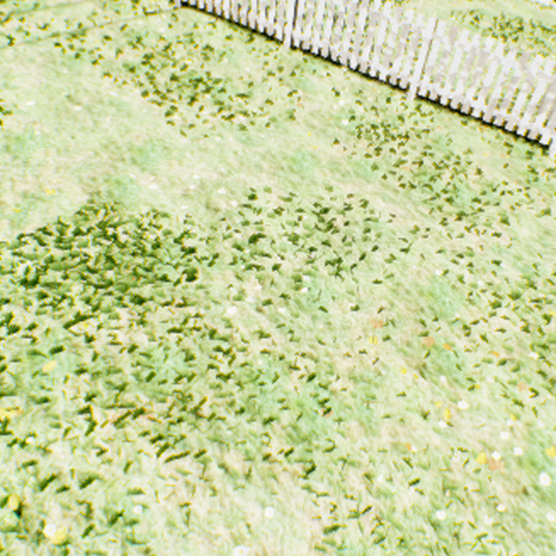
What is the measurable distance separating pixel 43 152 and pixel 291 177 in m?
2.94

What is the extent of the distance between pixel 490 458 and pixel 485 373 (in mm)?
870

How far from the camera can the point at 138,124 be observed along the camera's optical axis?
292 inches

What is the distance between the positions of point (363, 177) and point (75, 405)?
443 centimetres

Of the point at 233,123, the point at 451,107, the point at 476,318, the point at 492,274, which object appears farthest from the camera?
the point at 451,107

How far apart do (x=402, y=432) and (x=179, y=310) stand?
7.49ft

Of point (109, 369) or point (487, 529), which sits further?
point (109, 369)

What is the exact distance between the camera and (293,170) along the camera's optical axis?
7.06 metres

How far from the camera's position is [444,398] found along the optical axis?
15.6 ft

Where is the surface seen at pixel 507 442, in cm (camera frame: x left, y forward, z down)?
(-196, 450, 139)

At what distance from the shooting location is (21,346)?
4.77 m

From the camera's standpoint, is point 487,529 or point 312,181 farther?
point 312,181

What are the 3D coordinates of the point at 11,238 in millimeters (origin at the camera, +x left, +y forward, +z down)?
(2559, 5675, -407)

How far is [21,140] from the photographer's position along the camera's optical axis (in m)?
6.88

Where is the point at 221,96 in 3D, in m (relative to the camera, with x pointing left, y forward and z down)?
(0.81, 8.28, -2.79)

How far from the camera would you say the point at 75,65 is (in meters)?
8.40

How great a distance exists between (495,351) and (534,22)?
11962 mm

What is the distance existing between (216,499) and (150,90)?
6.12m

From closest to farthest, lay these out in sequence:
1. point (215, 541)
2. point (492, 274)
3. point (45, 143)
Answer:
point (215, 541) < point (492, 274) < point (45, 143)

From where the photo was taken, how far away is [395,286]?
5.72m

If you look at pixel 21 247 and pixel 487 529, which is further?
pixel 21 247

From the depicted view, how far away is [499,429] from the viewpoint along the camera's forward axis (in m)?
4.59

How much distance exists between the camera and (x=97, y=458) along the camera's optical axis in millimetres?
4181
